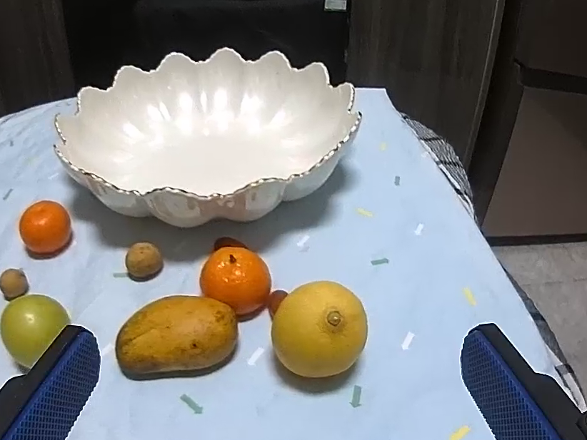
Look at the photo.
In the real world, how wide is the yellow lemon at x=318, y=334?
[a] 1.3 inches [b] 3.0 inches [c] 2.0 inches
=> c
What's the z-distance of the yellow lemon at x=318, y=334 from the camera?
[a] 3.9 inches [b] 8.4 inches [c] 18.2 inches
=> b
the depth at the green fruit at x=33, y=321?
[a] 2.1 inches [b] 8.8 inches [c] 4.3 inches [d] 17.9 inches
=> b
